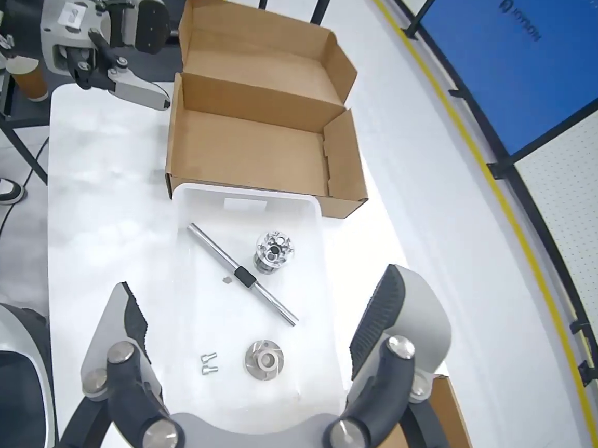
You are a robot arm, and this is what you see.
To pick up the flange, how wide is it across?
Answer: about 57 mm
